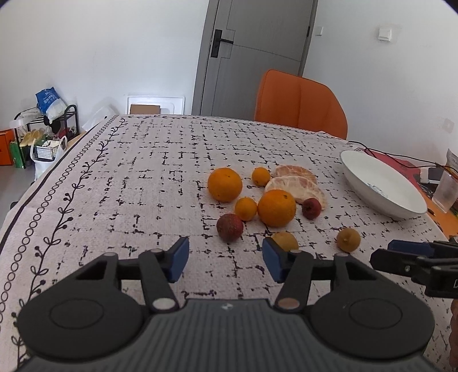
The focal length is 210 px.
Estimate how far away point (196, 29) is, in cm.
124.1
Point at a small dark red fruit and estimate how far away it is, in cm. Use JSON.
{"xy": [311, 205], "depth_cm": 23.5}
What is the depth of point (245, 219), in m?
0.22
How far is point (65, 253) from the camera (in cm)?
14.0
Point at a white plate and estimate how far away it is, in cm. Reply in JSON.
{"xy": [375, 182], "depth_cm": 36.0}
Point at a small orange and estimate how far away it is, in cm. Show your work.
Location: (277, 204)
Edges: (257, 208), (295, 208)
Size in pixels = 295 − 257 = 38 px
True size ≈ 3.9 cm
Distance from the camera = focal length × true size ÷ size in pixels = 210 × 3.9 ÷ 38 = 21.6 cm
